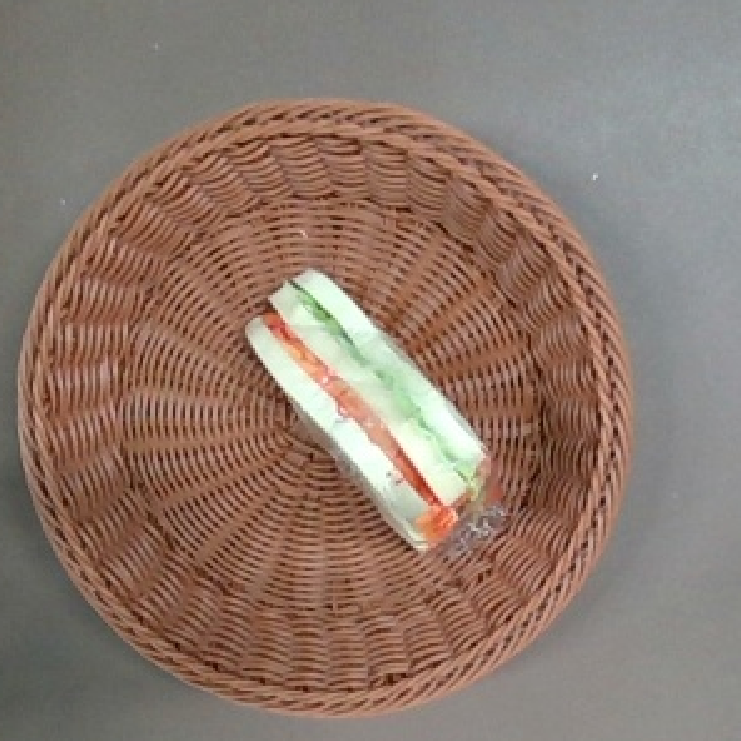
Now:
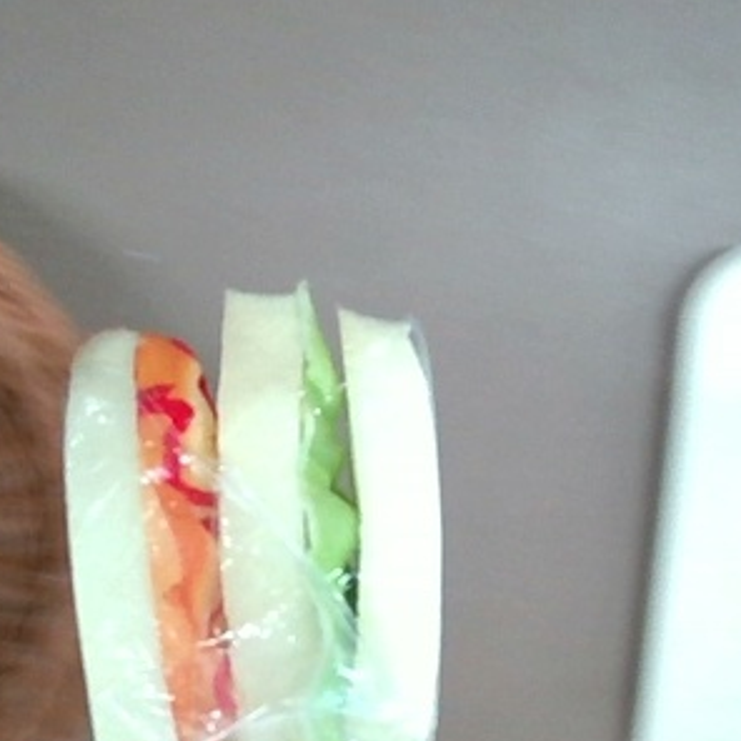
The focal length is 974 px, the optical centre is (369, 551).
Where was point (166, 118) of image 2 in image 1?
[614, 59]
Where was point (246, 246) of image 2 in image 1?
[683, 153]
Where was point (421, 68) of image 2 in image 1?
out of view
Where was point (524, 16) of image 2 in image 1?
out of view
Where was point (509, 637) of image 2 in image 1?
out of view
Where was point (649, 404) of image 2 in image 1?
out of view
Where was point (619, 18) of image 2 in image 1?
out of view
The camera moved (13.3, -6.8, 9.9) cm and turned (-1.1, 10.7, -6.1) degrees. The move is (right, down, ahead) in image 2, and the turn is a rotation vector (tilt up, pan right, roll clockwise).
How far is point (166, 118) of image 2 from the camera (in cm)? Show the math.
Match in image 1: (614, 59)
Lens distortion: small
With the camera's turn undone = (614, 59) rotated by (1.1, -10.7, 6.1) degrees = (479, 71)
Shift in x = 479 - 166 = 313 px
Pixels from centre = 479 - 369 = 110 px
Depth = (focal length * move right - pixels from centre * move ahead) / shift = (974 * 13.3 - 110 * 9.9) / 313 = (12954.2 - 1089) / 313 = 11865.2 / 313 = 37.9 cm
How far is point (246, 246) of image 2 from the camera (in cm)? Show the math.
Match in image 1: (683, 153)
Lens distortion: small
With the camera's turn undone = (683, 153) rotated by (1.1, -10.7, 6.1) degrees = (533, 174)
Shift in x = 533 - 246 = 287 px
Pixels from centre = 533 - 369 = 164 px
Depth = (focal length * move right - pixels from centre * move ahead) / shift = (974 * 13.3 - 164 * 9.9) / 287 = (12954.2 - 1623.6) / 287 = 11330.6 / 287 = 39.5 cm
